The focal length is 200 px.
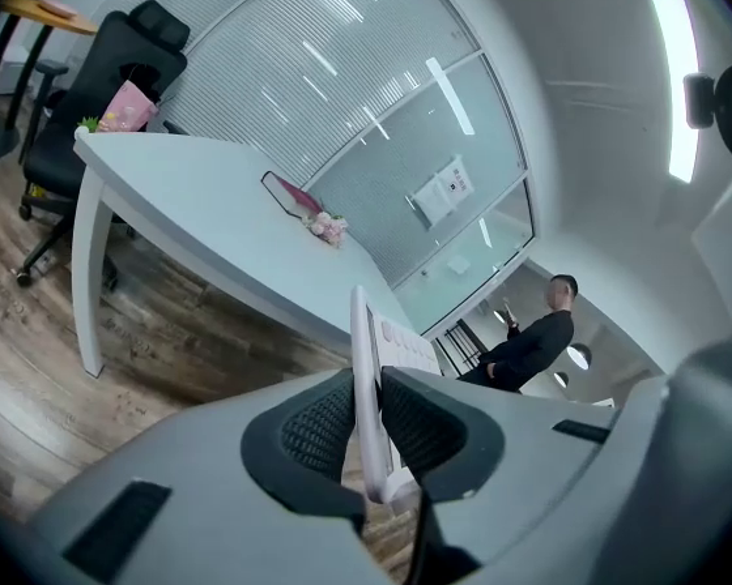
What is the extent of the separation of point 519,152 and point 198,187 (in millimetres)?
2280

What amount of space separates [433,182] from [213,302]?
5.504ft

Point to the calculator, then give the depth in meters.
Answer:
(369, 400), 0.101 meters

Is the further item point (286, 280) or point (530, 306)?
point (530, 306)

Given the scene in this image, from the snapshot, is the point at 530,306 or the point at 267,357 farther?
the point at 530,306

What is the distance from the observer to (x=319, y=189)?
1.137 metres

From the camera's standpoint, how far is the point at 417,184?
4.214 feet

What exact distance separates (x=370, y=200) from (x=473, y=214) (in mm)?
998

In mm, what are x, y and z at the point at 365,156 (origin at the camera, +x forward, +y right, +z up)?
(1077, -3, 860)

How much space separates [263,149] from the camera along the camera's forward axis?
2.889 ft

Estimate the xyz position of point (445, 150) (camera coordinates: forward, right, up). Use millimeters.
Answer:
(1165, 578, 1018)

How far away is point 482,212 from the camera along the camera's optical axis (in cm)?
156.7

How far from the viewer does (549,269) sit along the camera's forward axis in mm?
1965

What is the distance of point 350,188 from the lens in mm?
1186

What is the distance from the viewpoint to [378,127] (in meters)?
0.980

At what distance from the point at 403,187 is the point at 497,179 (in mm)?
963

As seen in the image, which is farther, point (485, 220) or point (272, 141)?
point (485, 220)

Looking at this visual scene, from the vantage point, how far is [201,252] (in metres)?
0.222
